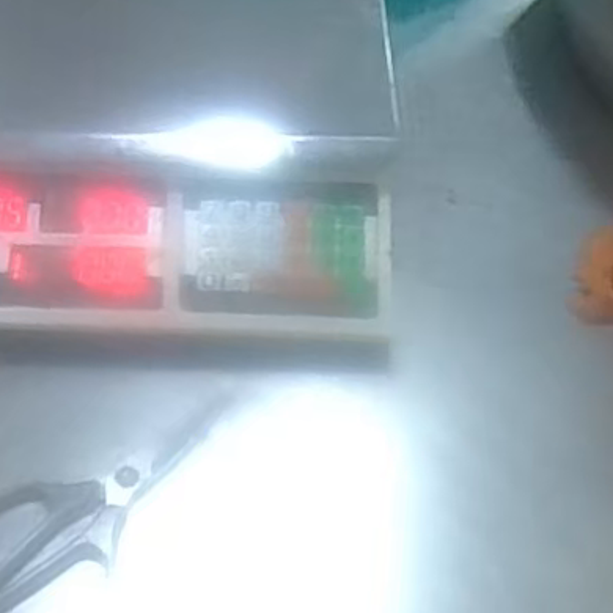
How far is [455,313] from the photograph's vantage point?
0.617 meters

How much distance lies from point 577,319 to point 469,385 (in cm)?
8.6

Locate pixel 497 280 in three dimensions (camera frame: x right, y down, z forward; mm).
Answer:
(130, -18, 637)

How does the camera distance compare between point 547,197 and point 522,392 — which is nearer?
point 522,392

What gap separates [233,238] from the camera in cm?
56.8

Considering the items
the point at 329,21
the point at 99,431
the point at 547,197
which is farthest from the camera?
the point at 547,197

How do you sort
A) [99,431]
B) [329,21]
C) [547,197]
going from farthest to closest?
[547,197], [329,21], [99,431]

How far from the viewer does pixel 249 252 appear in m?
0.569

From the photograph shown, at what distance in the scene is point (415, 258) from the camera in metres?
0.640

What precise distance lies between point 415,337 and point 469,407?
0.056 metres

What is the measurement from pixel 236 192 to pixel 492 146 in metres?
0.249

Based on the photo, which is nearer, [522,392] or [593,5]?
[522,392]

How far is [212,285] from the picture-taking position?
56.5cm

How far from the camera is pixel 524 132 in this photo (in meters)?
0.744

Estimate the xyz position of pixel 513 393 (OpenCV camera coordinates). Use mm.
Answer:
(132, 56, 597)

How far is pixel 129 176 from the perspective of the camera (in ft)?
1.872

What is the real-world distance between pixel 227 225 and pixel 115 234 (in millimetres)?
71

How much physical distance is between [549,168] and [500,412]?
22.4cm

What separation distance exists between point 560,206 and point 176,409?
13.00 inches

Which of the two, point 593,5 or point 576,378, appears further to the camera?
point 593,5

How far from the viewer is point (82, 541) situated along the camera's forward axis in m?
0.502

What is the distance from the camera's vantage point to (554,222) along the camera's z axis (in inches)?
26.72

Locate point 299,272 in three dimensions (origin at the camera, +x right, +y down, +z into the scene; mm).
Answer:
(-5, -21, 574)
